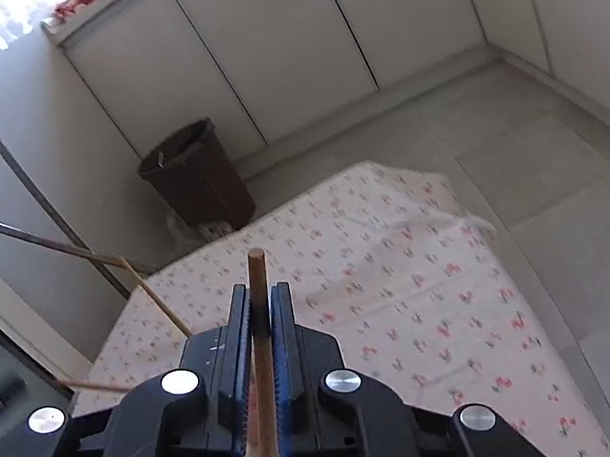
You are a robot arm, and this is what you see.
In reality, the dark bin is 22 centimeters wide.
